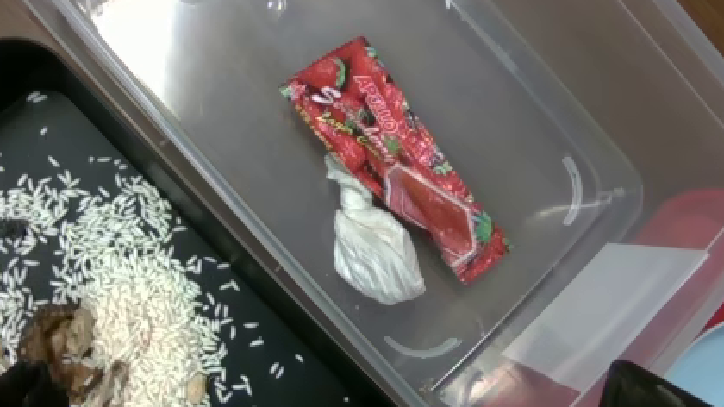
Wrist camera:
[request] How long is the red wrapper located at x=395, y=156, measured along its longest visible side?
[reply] Approximately 5.4 inches.
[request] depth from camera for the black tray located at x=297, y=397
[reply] Approximately 10.9 inches.
